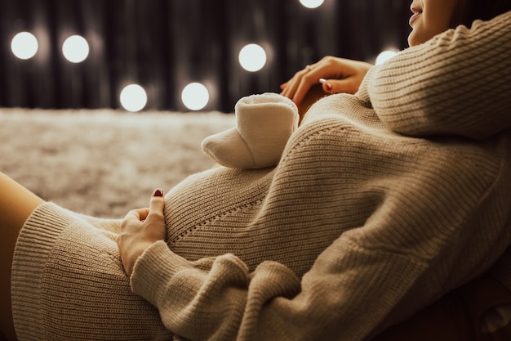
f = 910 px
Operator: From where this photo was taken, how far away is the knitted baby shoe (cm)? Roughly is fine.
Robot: Roughly 101 centimetres.
